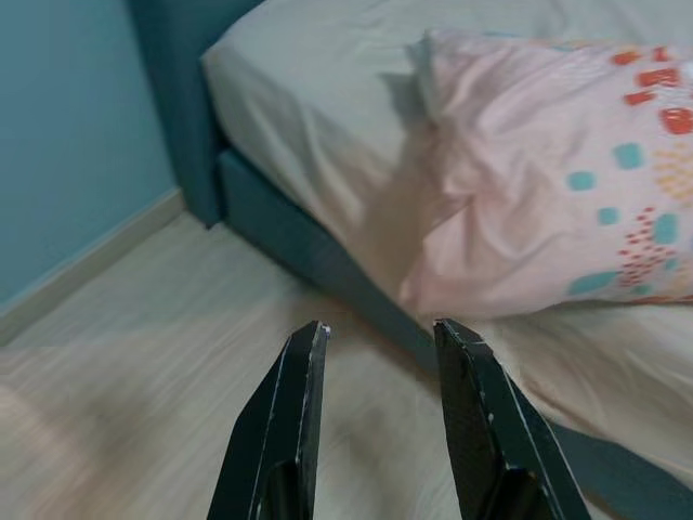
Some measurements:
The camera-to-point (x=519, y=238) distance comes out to 36.1 centimetres.
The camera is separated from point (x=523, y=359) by 56.9 centimetres.
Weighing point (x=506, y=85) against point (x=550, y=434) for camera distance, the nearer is point (x=550, y=434).
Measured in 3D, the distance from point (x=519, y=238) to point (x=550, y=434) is 31.2 centimetres.
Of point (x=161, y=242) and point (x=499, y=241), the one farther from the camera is point (x=161, y=242).
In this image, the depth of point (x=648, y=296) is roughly 39.0 centimetres.
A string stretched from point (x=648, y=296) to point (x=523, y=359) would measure 20.9 centimetres.
